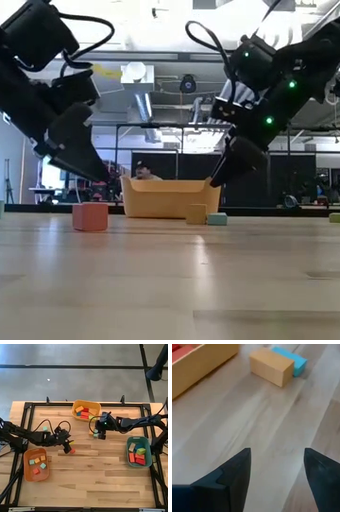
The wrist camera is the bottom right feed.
From the current fingertip position, the yellow bin at column 185, row 372 is reached by moving 4.6 inches left, 2.3 inches up and 4.5 inches forward.
